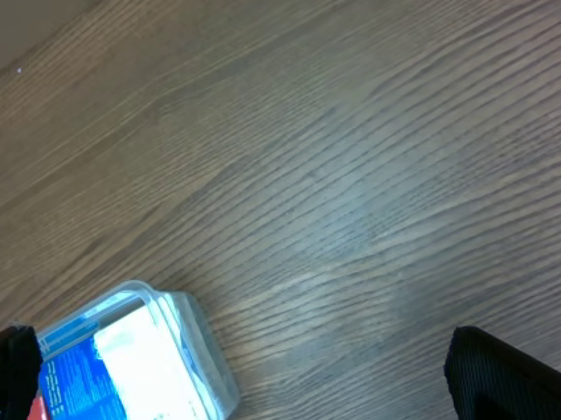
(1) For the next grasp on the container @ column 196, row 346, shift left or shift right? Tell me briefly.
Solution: Left, as far as I can tell.
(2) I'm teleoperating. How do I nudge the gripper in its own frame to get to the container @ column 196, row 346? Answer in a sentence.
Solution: You'd move 3.5 cm left, 19.1 cm down and 19.7 cm forward.
